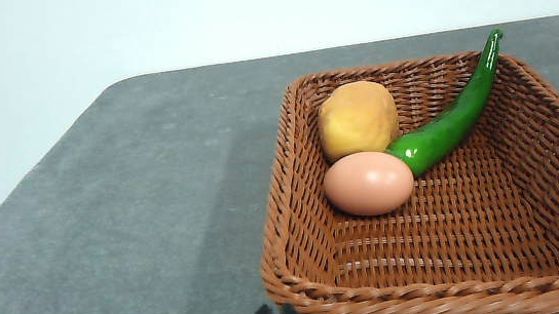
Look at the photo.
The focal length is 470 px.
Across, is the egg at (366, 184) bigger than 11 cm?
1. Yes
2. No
2

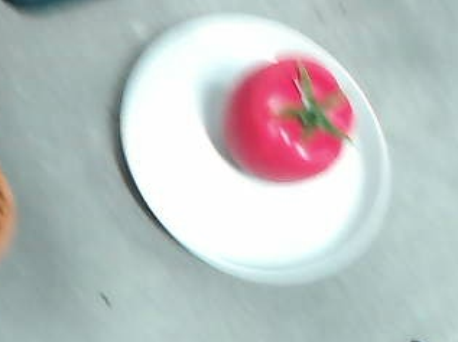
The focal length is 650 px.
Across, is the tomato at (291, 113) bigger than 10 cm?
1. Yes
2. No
2

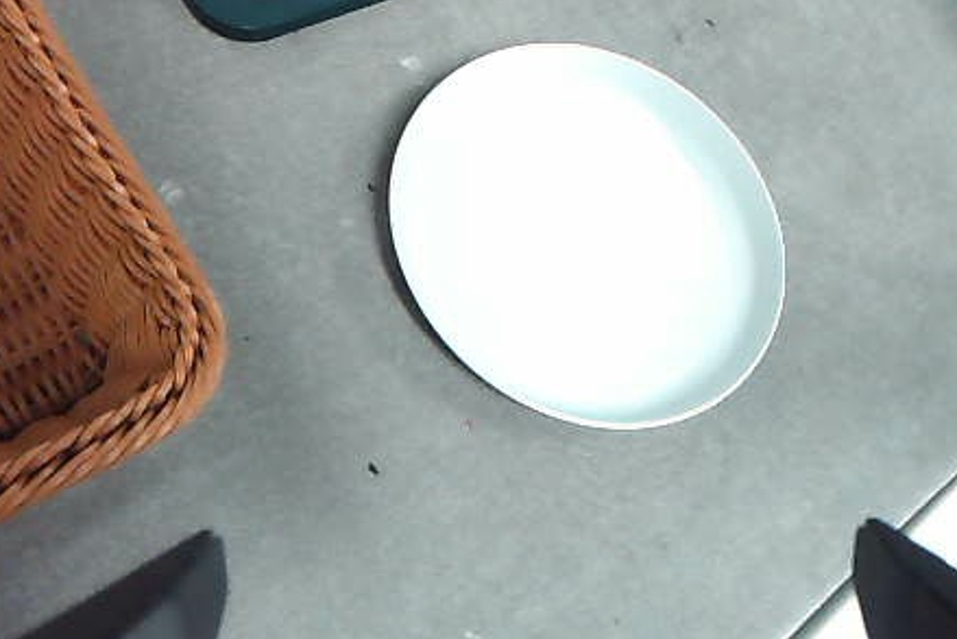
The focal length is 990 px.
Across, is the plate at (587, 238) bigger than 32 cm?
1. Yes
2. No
2

